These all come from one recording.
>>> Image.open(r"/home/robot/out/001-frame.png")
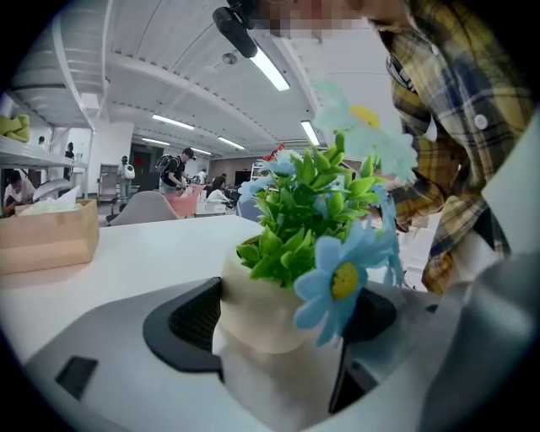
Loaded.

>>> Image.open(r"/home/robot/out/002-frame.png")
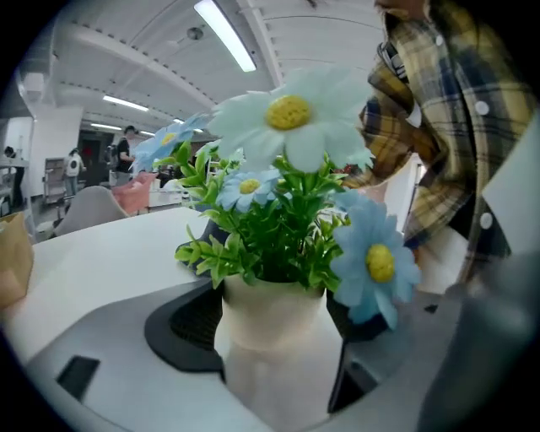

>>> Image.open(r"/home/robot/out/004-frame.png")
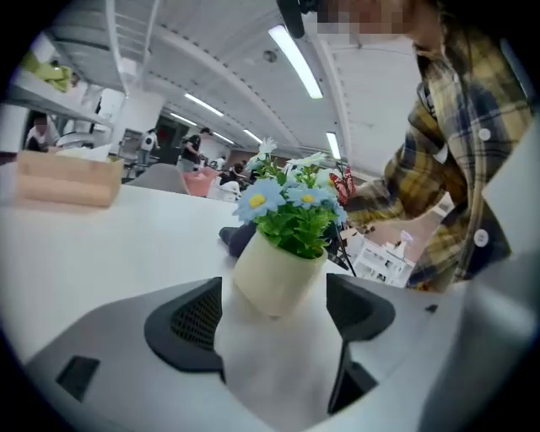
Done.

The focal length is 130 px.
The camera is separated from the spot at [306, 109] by 7.7 ft.
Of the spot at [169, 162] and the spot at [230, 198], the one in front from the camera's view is the spot at [169, 162].
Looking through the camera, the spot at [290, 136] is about 12.7 ft away.
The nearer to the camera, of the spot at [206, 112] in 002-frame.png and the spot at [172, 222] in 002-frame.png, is the spot at [172, 222] in 002-frame.png.
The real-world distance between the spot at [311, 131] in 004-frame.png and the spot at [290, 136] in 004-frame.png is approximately 3.0 ft.
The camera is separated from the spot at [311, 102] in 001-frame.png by 6.1 ft.
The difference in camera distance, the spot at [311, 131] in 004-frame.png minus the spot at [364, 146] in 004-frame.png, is 1.8 ft.
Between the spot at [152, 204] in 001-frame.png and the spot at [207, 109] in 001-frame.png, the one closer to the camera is the spot at [152, 204] in 001-frame.png.
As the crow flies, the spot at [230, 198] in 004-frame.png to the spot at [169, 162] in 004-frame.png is 8.9 ft.
